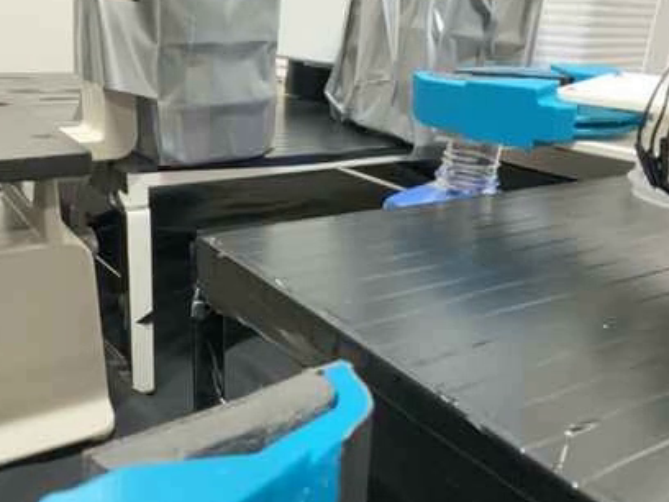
Query: Would you say the spot at column 127, row 346 lies more than 20 cm from where the camera is? True or false?
Result: true
Query: Is the spot at column 610, row 46 farther from the camera than the raised black platform @ column 558, row 324, or is it the other way around?
Result: The spot at column 610, row 46 is the more distant one.
Query: Of the spot at column 245, row 317 and the spot at column 28, row 286, which one is farther from the camera?
Result: The spot at column 28, row 286.
